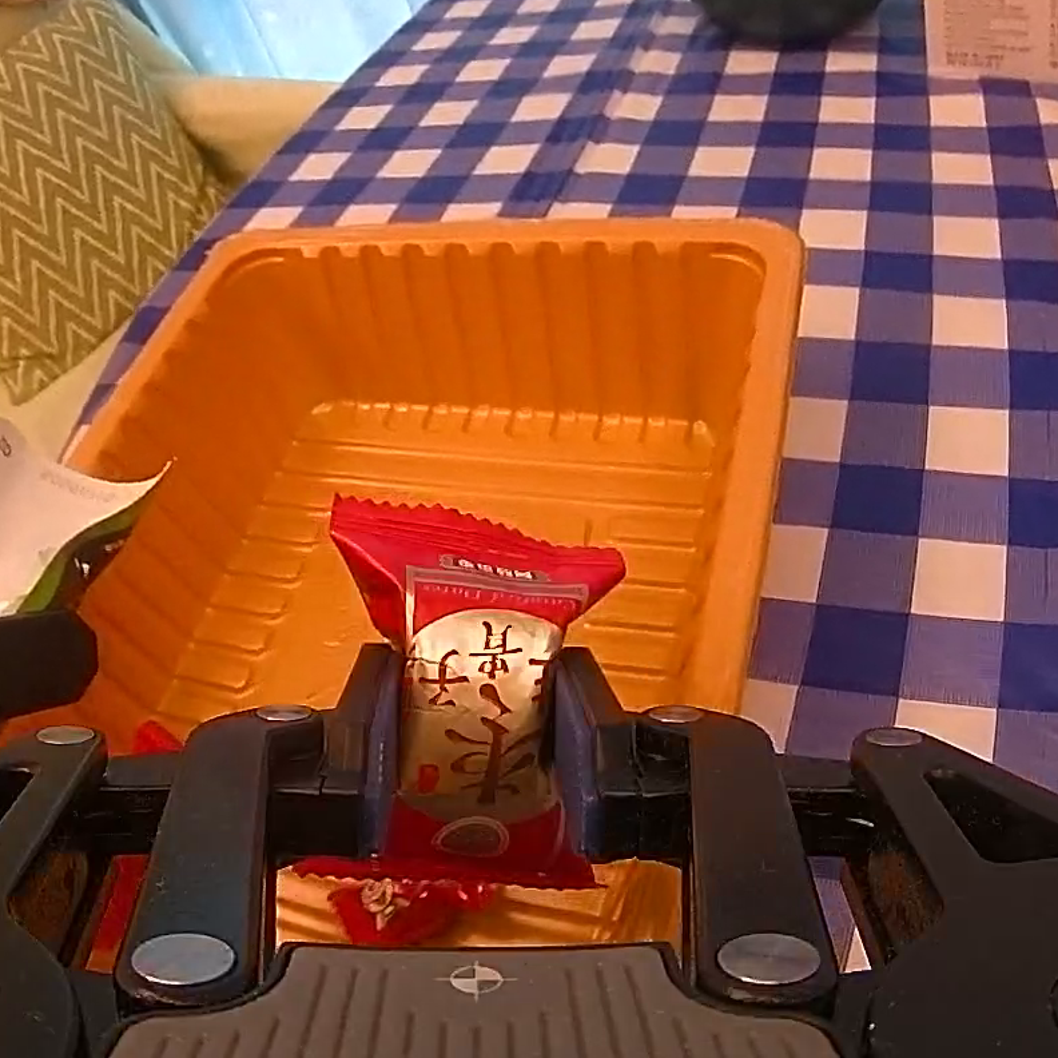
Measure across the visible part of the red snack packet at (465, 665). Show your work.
Actual size: about 5.5 cm
Edge pixels: (447, 880), (479, 518)
Size in the image = sqrt((479 - 447)^2 + (880 - 518)^2) = 363 px
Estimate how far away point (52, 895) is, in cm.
6.9
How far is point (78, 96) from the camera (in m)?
1.085
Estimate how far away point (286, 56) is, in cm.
125.3
